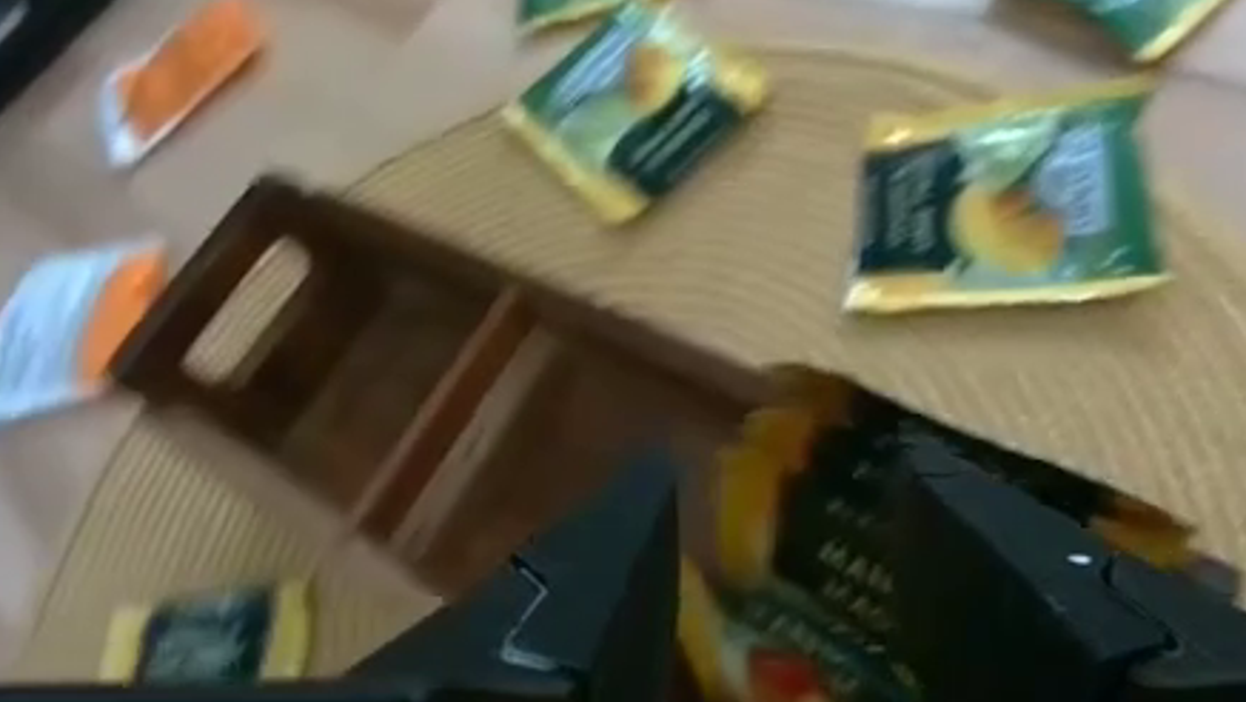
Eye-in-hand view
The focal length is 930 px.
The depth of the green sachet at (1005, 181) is 24 cm.
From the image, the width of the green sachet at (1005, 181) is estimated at 7 cm.
